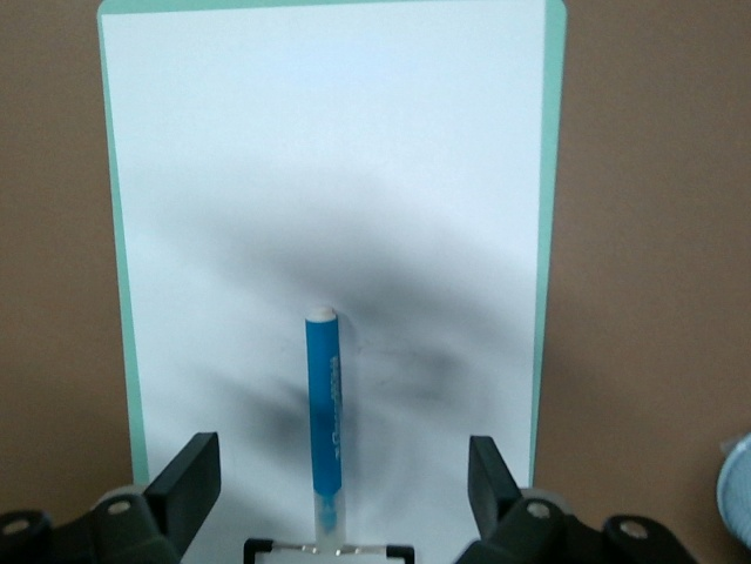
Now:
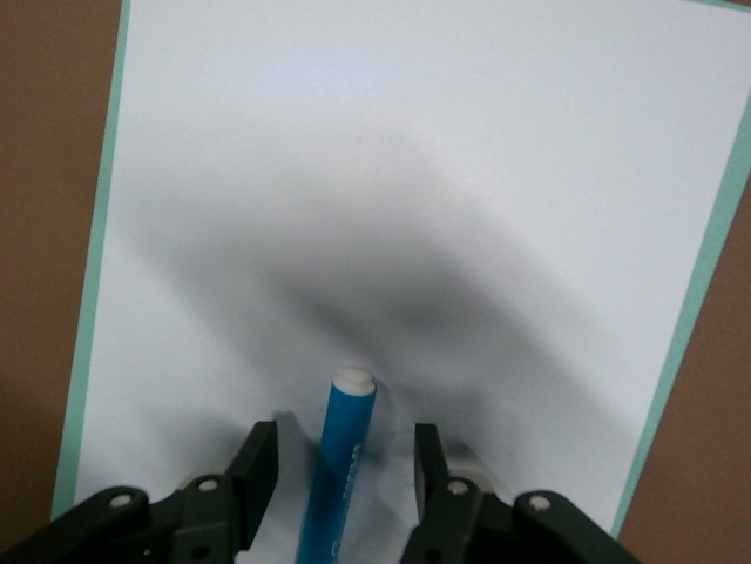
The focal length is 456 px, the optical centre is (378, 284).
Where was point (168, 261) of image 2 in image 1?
[174, 257]
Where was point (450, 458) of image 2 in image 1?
[404, 357]
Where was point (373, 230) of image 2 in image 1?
[312, 204]
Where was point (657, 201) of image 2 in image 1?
[506, 139]
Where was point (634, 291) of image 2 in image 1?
[505, 207]
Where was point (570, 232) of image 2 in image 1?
[450, 174]
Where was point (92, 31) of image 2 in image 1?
[89, 108]
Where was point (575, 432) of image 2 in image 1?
[489, 319]
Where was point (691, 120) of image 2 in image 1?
[515, 78]
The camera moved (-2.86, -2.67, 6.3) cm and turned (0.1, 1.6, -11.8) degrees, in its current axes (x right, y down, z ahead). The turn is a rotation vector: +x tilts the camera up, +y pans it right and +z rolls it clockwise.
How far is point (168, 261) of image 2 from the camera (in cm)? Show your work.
In image 1: (174, 257)
Lens distortion: small
With the camera's turn undone = (174, 257) rotated by (-0.1, -1.6, 11.8) degrees = (169, 214)
Shift in y = 214 − 261 = -47 px
Pixels from centre = 214 − 284 = -70 px
Depth = (focal length × move down − pixels from centre × move ahead) / shift = (456 × (-2.67) − (-70) × 6.3) / (-47) = (-1217.52 − (-441)) / (-47) = -776.52 / (-47) = 16.5 cm
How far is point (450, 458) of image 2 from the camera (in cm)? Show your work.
In image 1: (404, 357)
Lens distortion: small
With the camera's turn undone = (404, 357) rotated by (-0.1, -1.6, 11.8) degrees = (376, 360)
Shift in y = 360 − 458 = -98 px
Pixels from centre = 360 − 284 = 76 px
Depth = (focal length × move down − pixels from centre × move ahead) / shift = (456 × (-2.67) − 76 × 6.3) / (-98) = (-1217.52 − 478.8) / (-98) = -1696.32 / (-98) = 17.3 cm
